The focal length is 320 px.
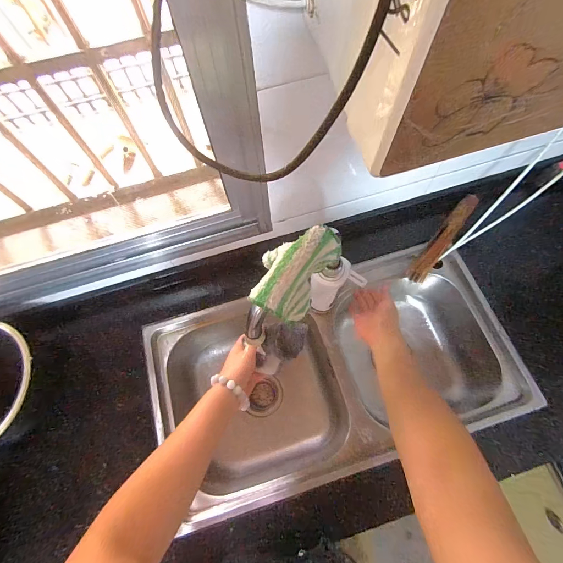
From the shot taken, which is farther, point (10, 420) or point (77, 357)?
point (77, 357)

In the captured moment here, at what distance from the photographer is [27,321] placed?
0.62 m

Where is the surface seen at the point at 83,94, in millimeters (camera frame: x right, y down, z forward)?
(-419, -397, 675)

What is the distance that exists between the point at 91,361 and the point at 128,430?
0.18m

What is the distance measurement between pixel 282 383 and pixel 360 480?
31.3 cm

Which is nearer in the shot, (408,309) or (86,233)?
(86,233)

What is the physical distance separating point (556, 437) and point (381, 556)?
1.575ft

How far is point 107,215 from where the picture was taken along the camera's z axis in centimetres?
69.8

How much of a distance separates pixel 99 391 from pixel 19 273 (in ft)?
0.95

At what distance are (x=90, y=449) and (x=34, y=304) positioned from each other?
0.33 m

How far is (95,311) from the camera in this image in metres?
0.68

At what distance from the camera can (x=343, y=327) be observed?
0.81m

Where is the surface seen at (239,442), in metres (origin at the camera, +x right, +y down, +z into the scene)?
(-0.126, 0.489, 0.965)

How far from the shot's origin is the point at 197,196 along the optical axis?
28.84 inches

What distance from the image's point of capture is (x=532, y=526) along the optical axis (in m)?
0.71

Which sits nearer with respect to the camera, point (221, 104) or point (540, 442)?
point (221, 104)

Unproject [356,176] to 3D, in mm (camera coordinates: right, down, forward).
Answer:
(162, -227, 688)

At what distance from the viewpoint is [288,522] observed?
0.55 m

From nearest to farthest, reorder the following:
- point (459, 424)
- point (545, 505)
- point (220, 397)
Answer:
1. point (459, 424)
2. point (220, 397)
3. point (545, 505)

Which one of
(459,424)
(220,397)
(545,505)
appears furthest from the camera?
(545,505)

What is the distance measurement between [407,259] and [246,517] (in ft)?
1.98

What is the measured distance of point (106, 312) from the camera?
2.288ft

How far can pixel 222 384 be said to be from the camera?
1.574 feet
